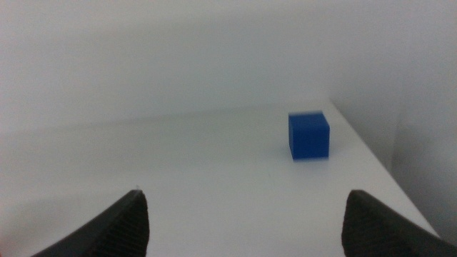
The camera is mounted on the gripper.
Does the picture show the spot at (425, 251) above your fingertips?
No.
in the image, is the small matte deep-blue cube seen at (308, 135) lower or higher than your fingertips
The small matte deep-blue cube seen at (308, 135) is higher in the image.
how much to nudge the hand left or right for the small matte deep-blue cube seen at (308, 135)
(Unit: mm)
The left-right offset of the small matte deep-blue cube seen at (308, 135) with respect to the end effector is 104 mm right.
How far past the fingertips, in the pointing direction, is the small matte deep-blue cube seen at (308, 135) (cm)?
Moving straight along its axis, the tool tip reaches the level of the small matte deep-blue cube seen at (308, 135) after 31.3 cm.
